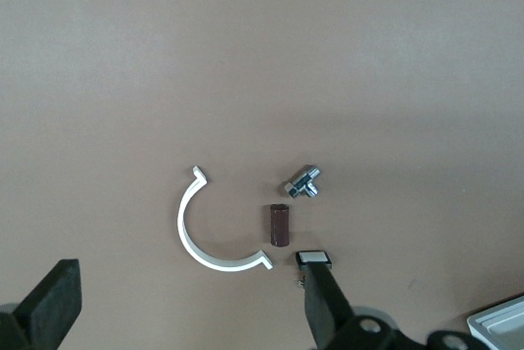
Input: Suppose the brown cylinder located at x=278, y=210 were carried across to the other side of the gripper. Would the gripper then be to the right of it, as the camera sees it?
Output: Yes
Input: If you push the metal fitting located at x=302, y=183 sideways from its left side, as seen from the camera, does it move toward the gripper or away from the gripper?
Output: Away from the gripper
